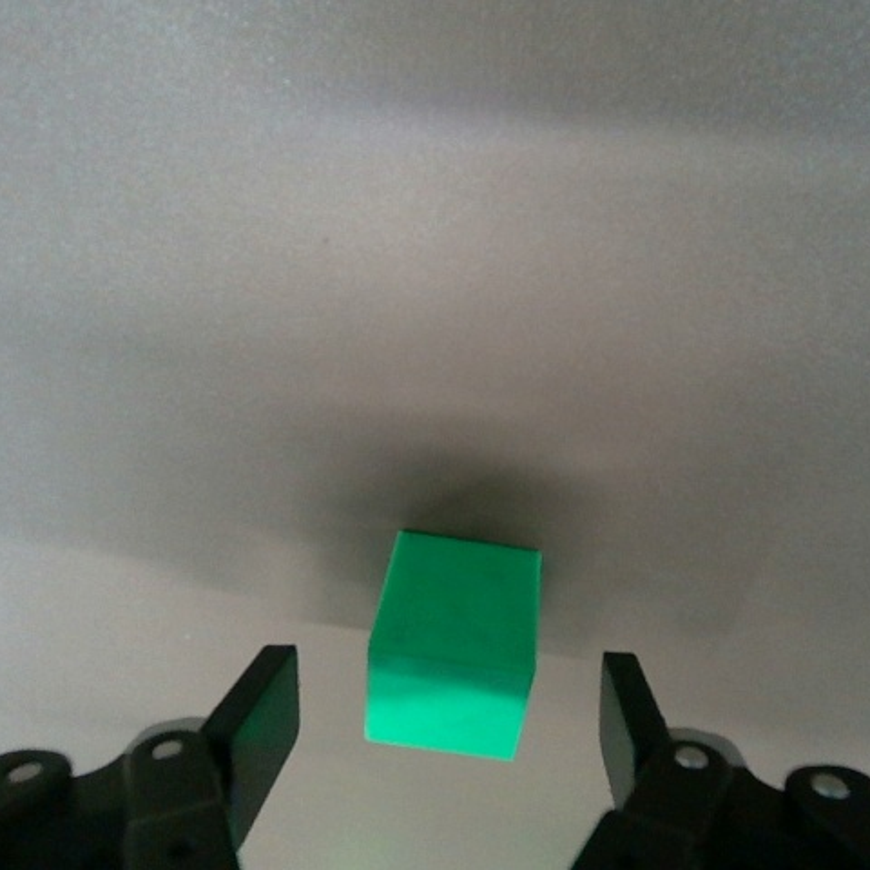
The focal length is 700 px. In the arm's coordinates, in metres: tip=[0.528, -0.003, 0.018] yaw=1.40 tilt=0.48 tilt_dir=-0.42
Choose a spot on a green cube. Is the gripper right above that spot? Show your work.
Green cube: at (454, 638)
Where the gripper would land: (446, 707)
Gap right in the picture ≈ 0.004 m
Gap up in the picture ≈ 0.026 m
Picture right, in the arm's axes = (cos(yaw), sin(yaw)) = (cos(1.40), sin(1.40)) = (0.170, 0.985)
Picture up, in the arm's axes = (-sin(yaw), cos(yaw)) = (-0.985, 0.170)
Move = gap right * picture right + gap up * picture up = 0.004 * (0.170, 0.985) + 0.026 * (-0.985, 0.170) = (-0.025, 0.008) m
New position = tip + move = (0.528, -0.003) + (-0.025, 0.008) = (0.503, 0.005) m
Length of the move = sqrt((-0.025)^2 + 0.008^2) = 0.026 m
Lined up (within 0.02 m)? 0.026 >= 0.02, so no
